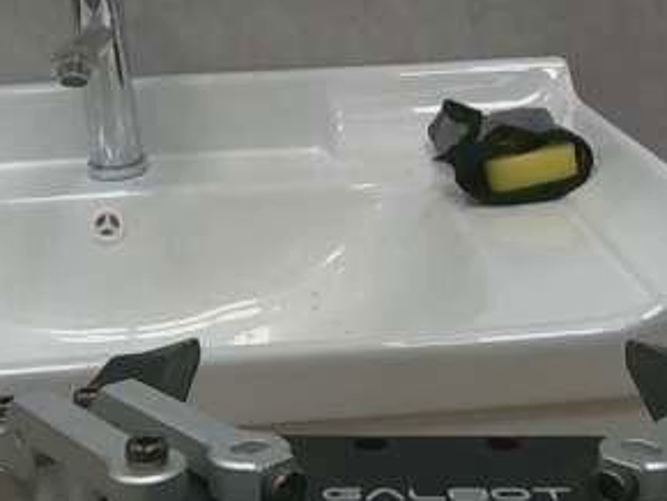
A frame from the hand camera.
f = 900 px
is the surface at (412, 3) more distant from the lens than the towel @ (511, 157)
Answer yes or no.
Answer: yes
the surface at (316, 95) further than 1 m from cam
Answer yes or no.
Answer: no
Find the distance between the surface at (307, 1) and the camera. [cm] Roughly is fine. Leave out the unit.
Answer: 79
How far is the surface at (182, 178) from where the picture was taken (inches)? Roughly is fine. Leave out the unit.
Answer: 30
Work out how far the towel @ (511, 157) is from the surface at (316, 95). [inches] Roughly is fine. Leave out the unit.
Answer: 9
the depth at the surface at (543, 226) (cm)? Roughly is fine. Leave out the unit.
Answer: 61
